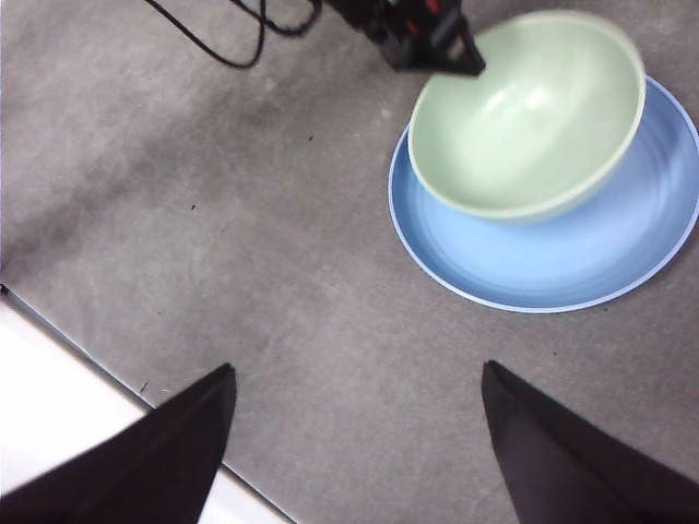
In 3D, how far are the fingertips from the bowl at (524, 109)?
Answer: 286 mm
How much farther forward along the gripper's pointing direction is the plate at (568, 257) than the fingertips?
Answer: 203 mm
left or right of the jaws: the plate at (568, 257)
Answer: Right
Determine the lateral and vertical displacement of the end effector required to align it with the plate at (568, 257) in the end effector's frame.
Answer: 139 mm right, then 45 mm down
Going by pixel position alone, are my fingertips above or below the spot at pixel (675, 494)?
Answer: Above
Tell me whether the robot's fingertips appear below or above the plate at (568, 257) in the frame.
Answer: Below
